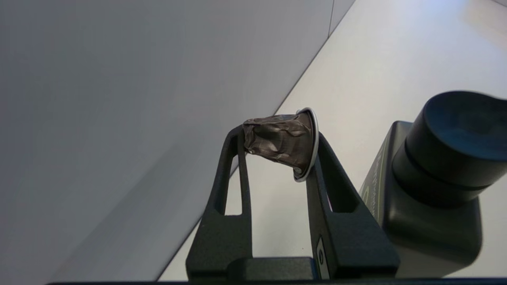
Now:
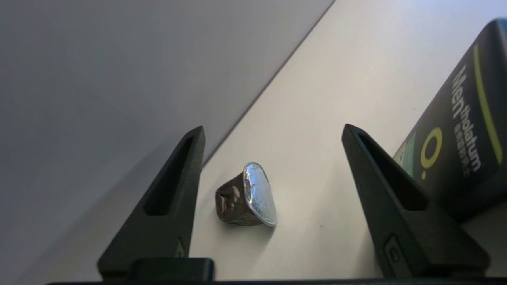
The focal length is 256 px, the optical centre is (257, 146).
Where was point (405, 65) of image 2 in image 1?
[380, 106]
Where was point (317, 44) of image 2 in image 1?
[307, 86]
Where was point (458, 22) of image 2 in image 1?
[429, 64]
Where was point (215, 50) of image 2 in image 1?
[221, 115]
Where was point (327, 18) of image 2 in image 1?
[317, 61]
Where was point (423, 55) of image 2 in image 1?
[396, 96]
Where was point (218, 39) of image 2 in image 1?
[223, 107]
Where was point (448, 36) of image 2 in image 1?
[419, 77]
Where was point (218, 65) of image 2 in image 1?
[224, 124]
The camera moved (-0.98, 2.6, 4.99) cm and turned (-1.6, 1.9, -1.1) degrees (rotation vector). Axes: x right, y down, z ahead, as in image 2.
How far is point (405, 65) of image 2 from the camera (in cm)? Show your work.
Same point in image 1: (380, 106)
Lens distortion: small
Corrected for the turn = (380, 106) rotated by (1.6, -1.9, 1.1) degrees = (371, 102)
Parallax in y = 102 - 65 = 37 px
Pixels from centre = 102 - 146 = -44 px
Depth = (focal length * move down - pixels from centre * move ahead) / parallax = (256 * 2.6 - (-44) * 4.99) / 37 = (665.6 - (-219.56)) / 37 = 885.16 / 37 = 23.9 cm
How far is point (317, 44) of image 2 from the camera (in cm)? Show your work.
Same point in image 1: (307, 86)
Lens distortion: small
Corrected for the turn = (307, 86) rotated by (1.6, -1.9, 1.1) degrees = (300, 80)
Parallax in y = 80 - 44 = 36 px
Pixels from centre = 80 - 146 = -66 px
Depth = (focal length * move down - pixels from centre * move ahead) / parallax = (256 * 2.6 - (-66) * 4.99) / 36 = (665.6 - (-329.34)) / 36 = 994.94 / 36 = 27.6 cm
